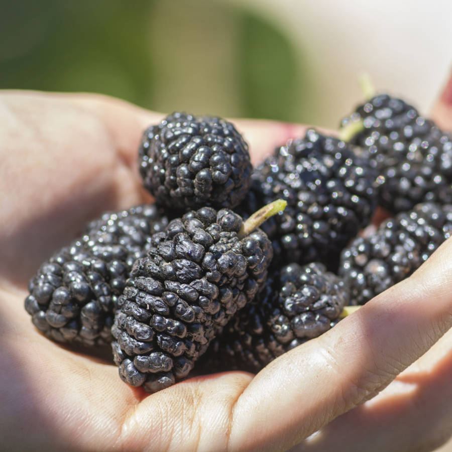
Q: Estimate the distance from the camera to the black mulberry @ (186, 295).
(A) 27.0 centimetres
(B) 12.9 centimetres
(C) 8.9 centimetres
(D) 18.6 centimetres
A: C
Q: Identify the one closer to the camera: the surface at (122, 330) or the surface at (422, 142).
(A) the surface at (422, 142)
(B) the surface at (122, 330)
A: B
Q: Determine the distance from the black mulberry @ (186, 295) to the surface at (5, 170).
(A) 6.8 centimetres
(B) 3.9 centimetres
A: B
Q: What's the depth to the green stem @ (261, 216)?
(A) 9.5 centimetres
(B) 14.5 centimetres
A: A
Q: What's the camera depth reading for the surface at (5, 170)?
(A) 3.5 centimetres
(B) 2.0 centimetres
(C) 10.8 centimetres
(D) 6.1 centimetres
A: C
